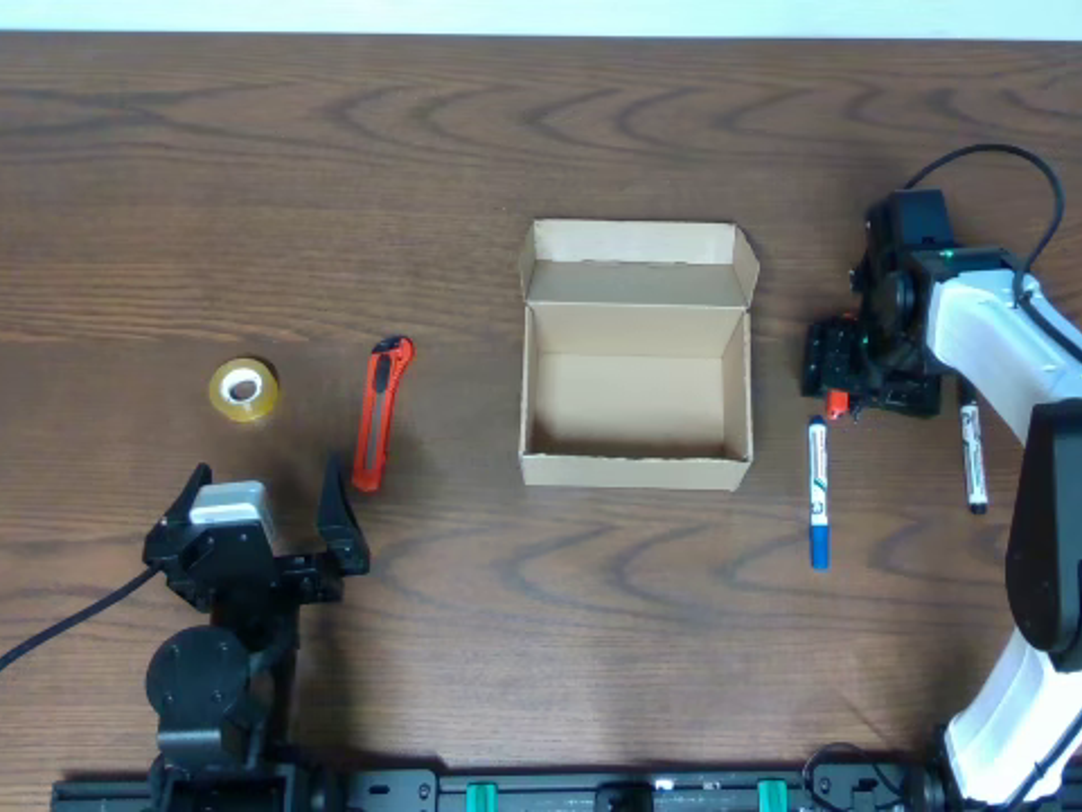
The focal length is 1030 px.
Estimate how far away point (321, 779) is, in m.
0.696
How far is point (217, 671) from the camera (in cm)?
57.6
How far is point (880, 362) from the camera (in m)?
0.805
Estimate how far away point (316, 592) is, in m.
0.711
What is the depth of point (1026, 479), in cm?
52.0
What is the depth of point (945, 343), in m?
0.663
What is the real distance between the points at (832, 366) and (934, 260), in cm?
18.2
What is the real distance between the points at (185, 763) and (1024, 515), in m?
0.483
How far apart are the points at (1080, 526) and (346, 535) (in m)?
0.451
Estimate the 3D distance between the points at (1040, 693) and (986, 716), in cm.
8.6
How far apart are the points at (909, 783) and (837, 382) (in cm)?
31.3
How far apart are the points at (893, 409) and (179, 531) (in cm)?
56.6
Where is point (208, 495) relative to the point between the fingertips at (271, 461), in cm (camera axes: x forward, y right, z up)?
-0.5, -4.4, -2.4
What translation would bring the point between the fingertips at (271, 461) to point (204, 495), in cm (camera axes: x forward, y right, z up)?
-0.7, -4.6, -2.4
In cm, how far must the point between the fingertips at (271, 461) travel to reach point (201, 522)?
6.5
